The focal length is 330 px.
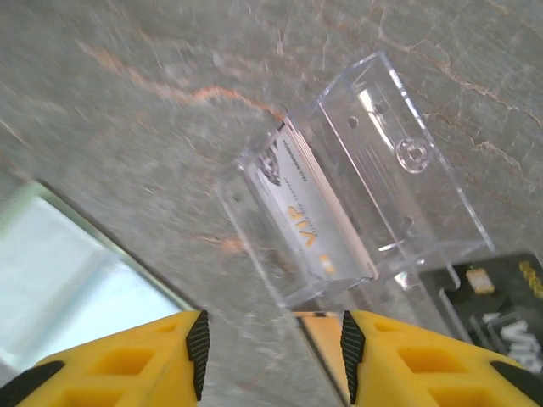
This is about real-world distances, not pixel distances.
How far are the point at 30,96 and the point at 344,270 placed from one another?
0.25 metres

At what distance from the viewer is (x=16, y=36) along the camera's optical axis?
240mm

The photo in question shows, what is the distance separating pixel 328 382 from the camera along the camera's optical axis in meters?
0.23

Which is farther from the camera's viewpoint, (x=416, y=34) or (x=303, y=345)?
(x=416, y=34)

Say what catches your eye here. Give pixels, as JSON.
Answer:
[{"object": "stand", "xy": [399, 153]}]

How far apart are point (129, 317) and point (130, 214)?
0.07 meters

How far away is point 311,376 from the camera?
0.770ft

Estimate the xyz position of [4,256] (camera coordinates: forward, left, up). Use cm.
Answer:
(22.3, 18.3, -3.8)

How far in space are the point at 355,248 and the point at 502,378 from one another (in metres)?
0.11

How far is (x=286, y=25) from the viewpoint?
0.25 meters

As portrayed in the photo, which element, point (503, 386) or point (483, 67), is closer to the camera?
point (503, 386)

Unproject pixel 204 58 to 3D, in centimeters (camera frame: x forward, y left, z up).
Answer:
(24.7, 5.2, 10.6)

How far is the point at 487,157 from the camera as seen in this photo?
0.26 metres

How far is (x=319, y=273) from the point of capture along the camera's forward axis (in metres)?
0.20

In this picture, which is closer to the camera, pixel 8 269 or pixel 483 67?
pixel 8 269

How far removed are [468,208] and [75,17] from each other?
1.061 feet

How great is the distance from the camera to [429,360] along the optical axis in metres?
0.07

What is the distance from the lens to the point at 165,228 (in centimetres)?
23.6
